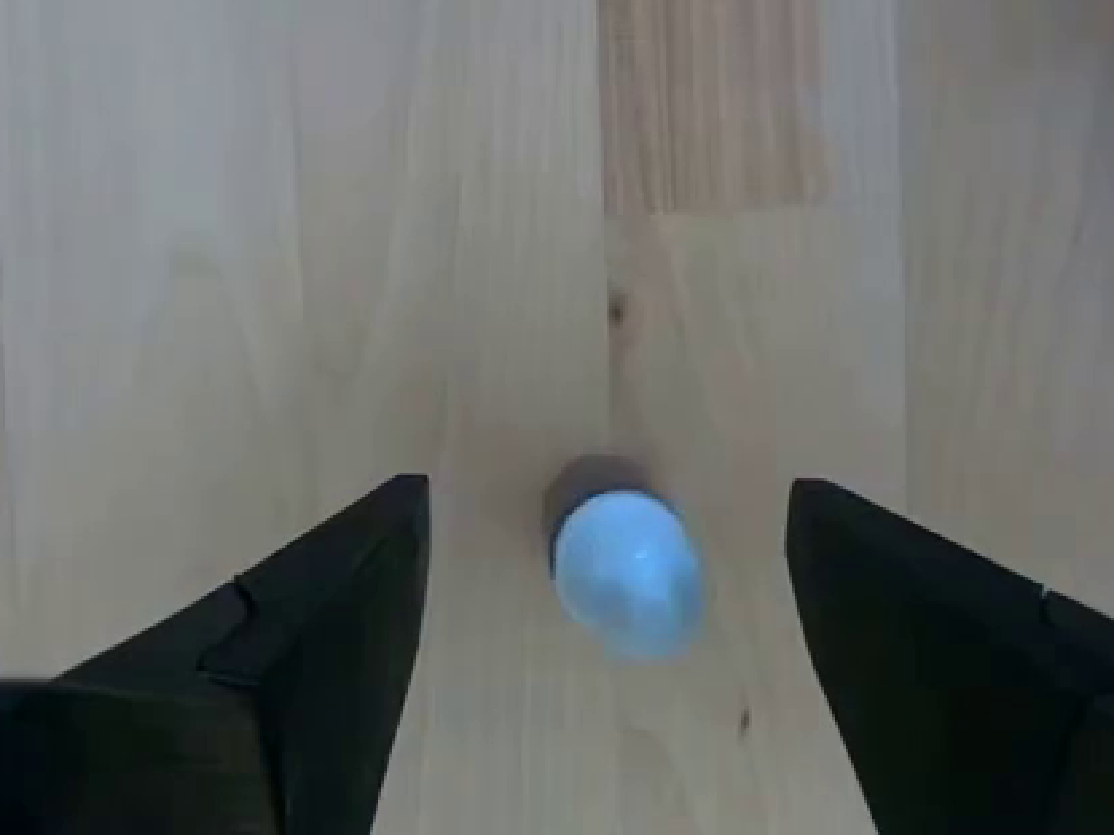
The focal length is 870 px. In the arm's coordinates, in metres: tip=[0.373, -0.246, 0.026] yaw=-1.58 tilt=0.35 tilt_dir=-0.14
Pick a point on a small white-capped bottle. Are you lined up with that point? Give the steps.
Small white-capped bottle: at (624, 562)
Spot straight below the gripper: (606, 514)
Error right in the image ≈ 0.001 m
Error up in the image ≈ -0.004 m
Image right, in the arm's axes = (cos(yaw), sin(yaw)) = (cos(-1.58), sin(-1.58)) = (-0.009, -1.000)
Image up, in the arm's axes = (-sin(yaw), cos(yaw)) = (1.000, -0.009)
Move = error right · image right + error up · image up = 0.001 · (-0.009, -1.000) + (-0.004) · (1.000, -0.009) = (-0.004, -0.001) m
New position = tip + move = (0.373, -0.246) + (-0.004, -0.001) = (0.369, -0.247) m
Length of the move = √((-0.004)² + (-0.001)²) = 0.004 m
Lined up (within 0.02 m)? 0.004 < 0.02, so yes
